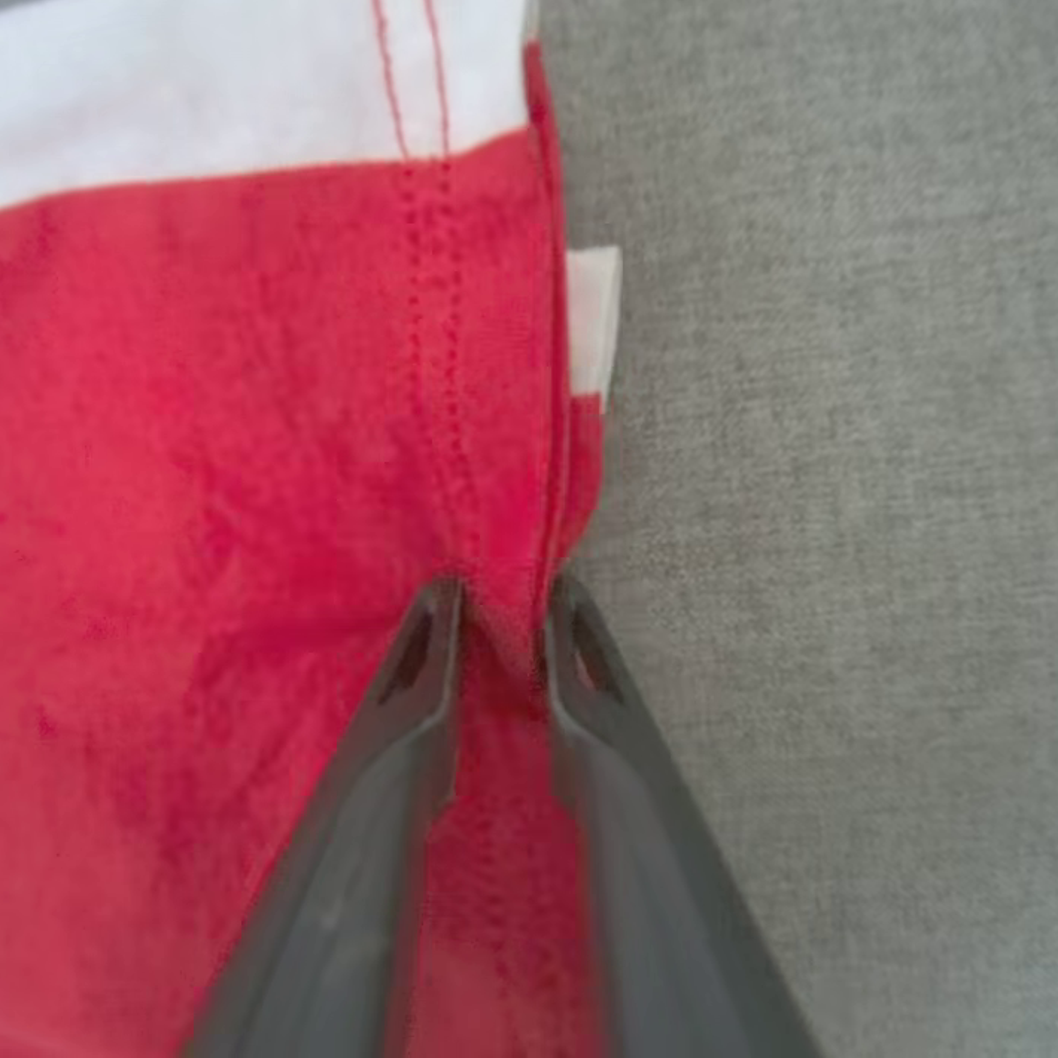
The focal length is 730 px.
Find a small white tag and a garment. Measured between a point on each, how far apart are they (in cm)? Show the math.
Small white tag: pixel (590, 263), depth ≈ 9.4 cm
Garment: pixel (73, 315), depth ≈ 9.8 cm
Difference in the image plane ≈ 7.0 cm
Depth difference = 9.8 − 9.4 = 0.4 cm
Straight-line distance = √(difference in the image plane² + depth difference²) = √(7.0² + 0.4²) = 7.0 cm
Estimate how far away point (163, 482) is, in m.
0.10
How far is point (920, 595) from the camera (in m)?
0.10
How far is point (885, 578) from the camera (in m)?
0.10
